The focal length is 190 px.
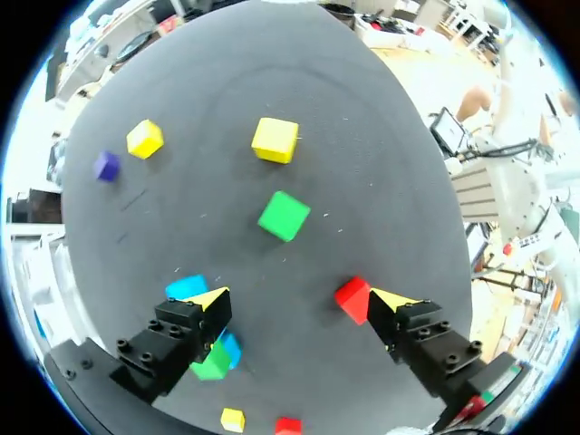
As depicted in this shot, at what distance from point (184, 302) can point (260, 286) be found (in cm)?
10.7

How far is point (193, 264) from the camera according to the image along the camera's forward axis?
0.576ft

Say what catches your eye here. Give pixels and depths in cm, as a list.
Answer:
- red cube (352, 297): 15.0 cm

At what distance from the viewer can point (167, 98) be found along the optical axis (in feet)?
0.578

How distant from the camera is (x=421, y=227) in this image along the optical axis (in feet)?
0.603

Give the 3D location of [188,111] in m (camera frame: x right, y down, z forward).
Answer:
(-0.136, -0.135, 0.177)

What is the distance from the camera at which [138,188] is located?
0.174 m

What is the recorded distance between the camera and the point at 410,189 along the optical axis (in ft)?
0.604

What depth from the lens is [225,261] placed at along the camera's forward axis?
177 millimetres

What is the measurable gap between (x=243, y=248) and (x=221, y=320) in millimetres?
92

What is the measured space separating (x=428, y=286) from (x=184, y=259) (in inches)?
11.10

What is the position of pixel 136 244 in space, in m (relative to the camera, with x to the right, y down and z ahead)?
(-0.202, 0.028, 0.173)

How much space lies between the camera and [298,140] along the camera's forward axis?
0.181 m

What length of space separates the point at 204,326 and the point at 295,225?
0.099 metres

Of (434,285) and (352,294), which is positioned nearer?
(352,294)

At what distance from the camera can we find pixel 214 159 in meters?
0.178

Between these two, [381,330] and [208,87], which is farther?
[208,87]

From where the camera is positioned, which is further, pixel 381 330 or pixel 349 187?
pixel 349 187
